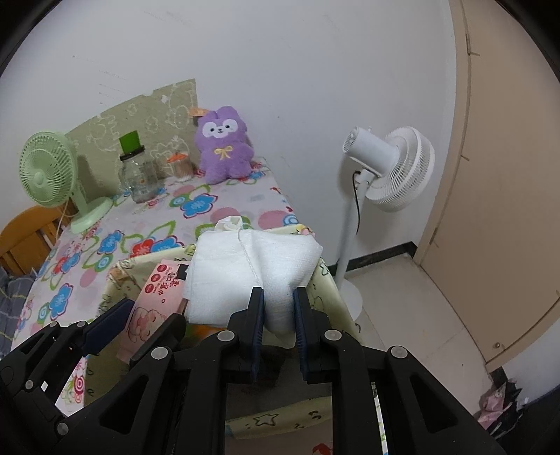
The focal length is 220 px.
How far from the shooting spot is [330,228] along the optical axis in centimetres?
90.8

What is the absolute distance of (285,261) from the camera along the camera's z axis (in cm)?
12.2

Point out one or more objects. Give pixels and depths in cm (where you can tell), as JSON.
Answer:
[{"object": "beige door", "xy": [497, 175]}, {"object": "white standing fan", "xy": [389, 168], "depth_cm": 54.0}, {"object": "folded white towel", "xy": [252, 266], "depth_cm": 12.8}]

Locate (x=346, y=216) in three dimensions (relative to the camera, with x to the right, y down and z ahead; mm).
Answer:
(290, -101, 885)

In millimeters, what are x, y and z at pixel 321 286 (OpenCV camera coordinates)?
(31, 34, 154)

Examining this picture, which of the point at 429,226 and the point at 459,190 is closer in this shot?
the point at 459,190

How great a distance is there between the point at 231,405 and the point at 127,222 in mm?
454

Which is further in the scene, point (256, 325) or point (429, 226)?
point (429, 226)

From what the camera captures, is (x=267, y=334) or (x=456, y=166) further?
(x=456, y=166)

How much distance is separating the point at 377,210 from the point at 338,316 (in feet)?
2.991

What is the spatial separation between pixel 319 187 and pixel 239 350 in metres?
0.746

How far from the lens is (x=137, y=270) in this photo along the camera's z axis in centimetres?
17.5

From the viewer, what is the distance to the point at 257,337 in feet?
0.258

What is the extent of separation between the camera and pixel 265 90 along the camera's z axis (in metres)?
0.511

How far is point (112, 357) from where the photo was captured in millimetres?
117

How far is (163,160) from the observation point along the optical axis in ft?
1.833

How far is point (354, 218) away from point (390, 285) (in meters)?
0.497

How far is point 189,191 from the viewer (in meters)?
0.490
